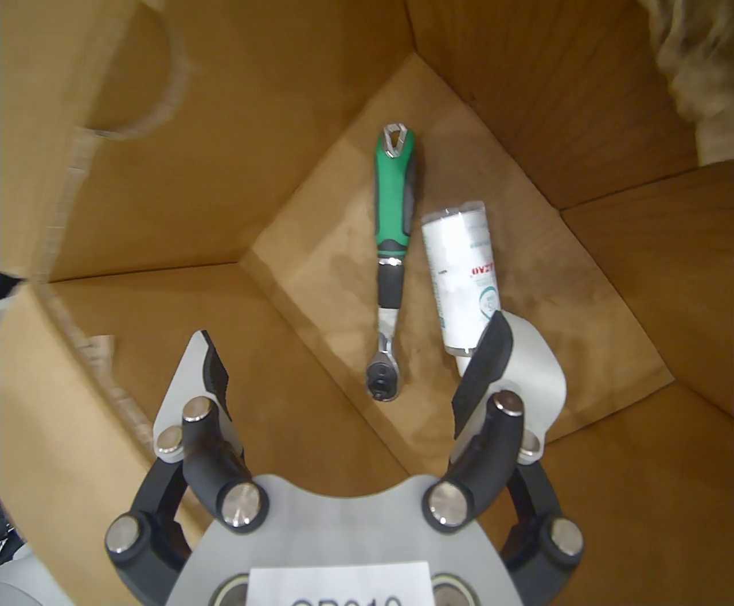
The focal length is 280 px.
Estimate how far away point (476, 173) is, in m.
0.184
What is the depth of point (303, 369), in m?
0.239
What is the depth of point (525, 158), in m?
0.161
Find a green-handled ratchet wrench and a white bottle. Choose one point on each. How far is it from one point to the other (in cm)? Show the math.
Green-handled ratchet wrench: pixel (393, 240), depth ≈ 19.3 cm
White bottle: pixel (462, 276), depth ≈ 17.4 cm
Offset in the image plane ≈ 4.9 cm
Depth offset = 19.3 − 17.4 = 1.9 cm
Total distance = √(offset in the image plane² + depth offset²) = √(4.9² + 1.9²) = 5.3 cm
